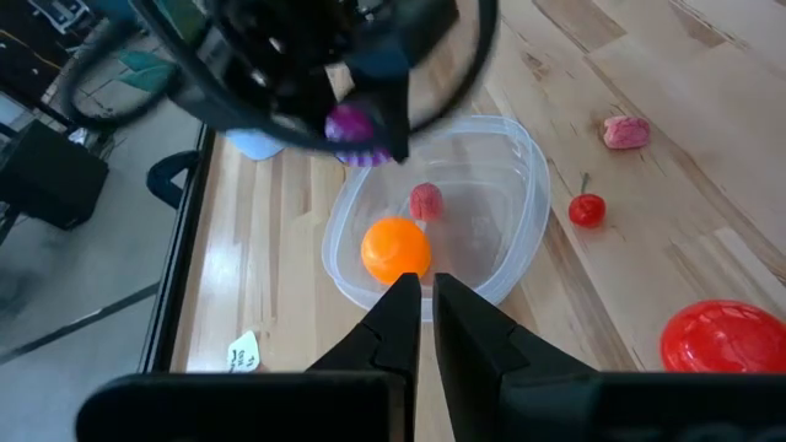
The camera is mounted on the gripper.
If a finger tracing straight across the picture must touch the red fruit near (x=587, y=204) before the orange ball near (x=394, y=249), does it start from the right or left? right
Is it false that the red fruit near (x=587, y=204) sits left of the photo's centre? yes
